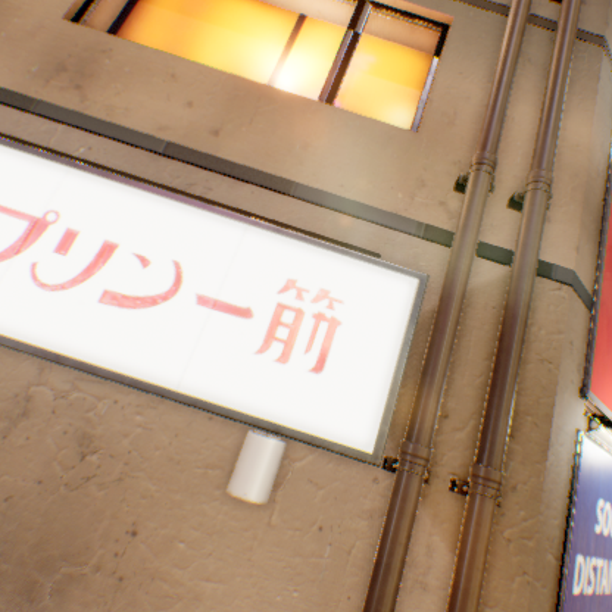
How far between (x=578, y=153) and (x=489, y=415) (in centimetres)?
291

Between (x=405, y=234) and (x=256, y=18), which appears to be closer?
(x=405, y=234)

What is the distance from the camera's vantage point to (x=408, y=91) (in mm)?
5252

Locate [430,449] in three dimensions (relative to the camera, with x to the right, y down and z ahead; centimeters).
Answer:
(90, 100, 337)

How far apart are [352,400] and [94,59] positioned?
13.4ft

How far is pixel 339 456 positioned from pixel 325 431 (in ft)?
1.03

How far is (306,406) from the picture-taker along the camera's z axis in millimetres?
3577

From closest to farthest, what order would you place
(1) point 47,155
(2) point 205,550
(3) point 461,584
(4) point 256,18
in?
(3) point 461,584, (2) point 205,550, (1) point 47,155, (4) point 256,18

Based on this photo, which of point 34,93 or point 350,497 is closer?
point 350,497

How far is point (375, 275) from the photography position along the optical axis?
3827mm

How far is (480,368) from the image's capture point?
386cm

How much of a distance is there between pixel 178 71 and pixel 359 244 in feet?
8.26

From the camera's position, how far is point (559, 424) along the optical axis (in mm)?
3876

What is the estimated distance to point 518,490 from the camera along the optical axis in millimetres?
3629

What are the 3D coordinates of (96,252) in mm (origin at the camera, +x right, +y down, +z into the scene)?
(-1617, -442, 3889)

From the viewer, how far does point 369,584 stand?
127 inches

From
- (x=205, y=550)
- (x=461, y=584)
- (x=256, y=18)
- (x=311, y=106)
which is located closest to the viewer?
(x=461, y=584)

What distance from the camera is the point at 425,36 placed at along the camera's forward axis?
518 centimetres

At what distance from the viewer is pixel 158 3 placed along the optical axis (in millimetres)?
5556

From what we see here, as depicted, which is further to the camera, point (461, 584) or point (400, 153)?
point (400, 153)

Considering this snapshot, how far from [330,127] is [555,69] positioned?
233cm

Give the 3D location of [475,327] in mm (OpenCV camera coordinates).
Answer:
(1476, 177, 3948)

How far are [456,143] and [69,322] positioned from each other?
3721mm
